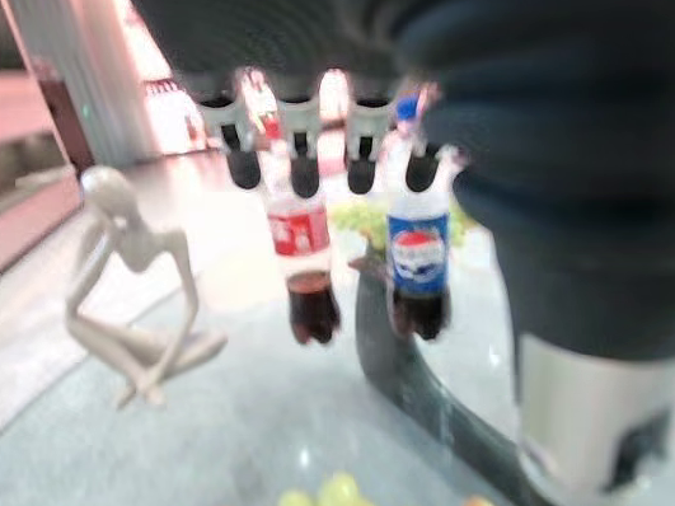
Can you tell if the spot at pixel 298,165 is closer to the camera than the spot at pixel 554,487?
no
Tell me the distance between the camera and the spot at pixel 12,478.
0.315 meters
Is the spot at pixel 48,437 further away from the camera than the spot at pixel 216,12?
yes
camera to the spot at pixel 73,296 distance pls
0.327 meters
